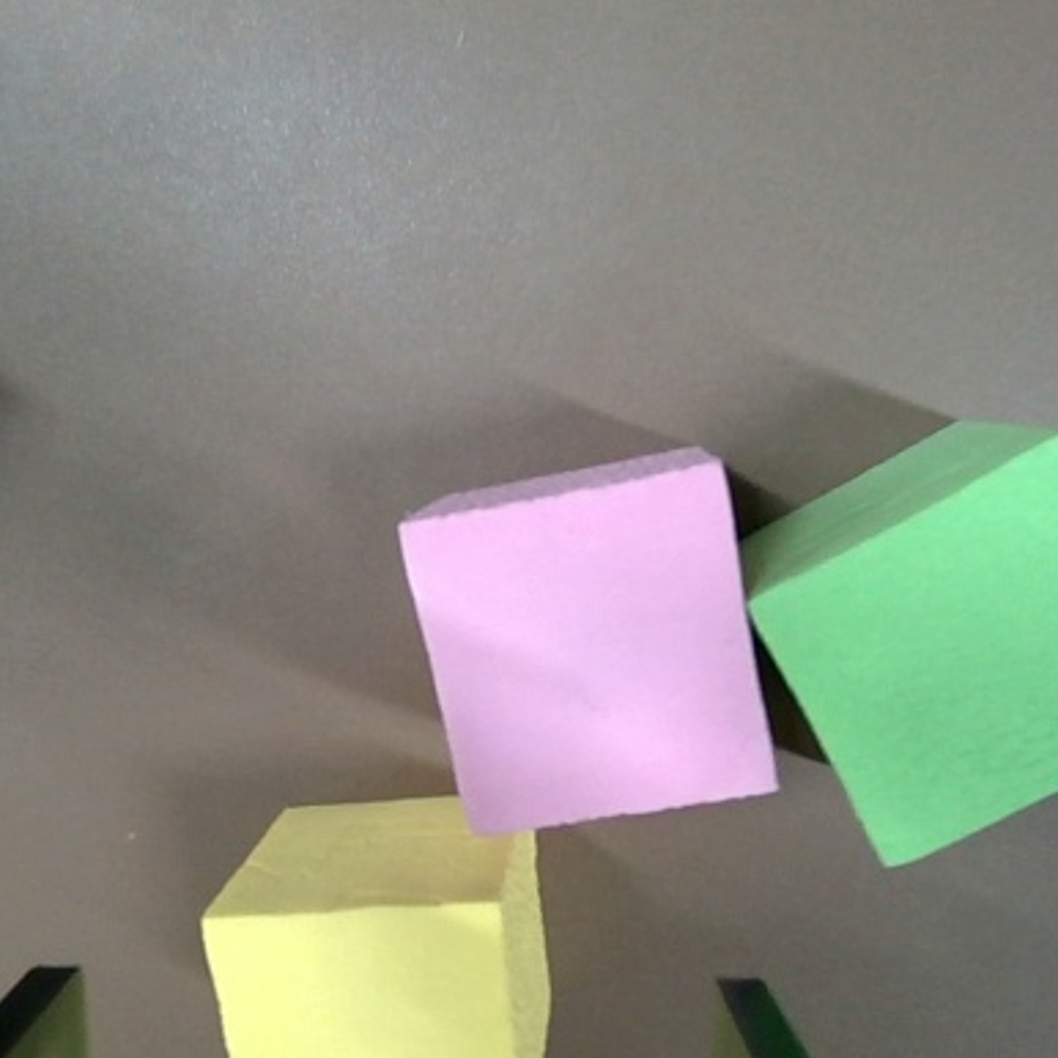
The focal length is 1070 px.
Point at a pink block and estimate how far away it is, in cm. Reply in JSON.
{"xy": [576, 593], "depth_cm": 19.5}
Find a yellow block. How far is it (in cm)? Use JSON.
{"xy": [376, 936], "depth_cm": 21.6}
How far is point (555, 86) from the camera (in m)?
0.231
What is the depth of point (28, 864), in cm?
29.3
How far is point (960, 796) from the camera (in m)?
0.194
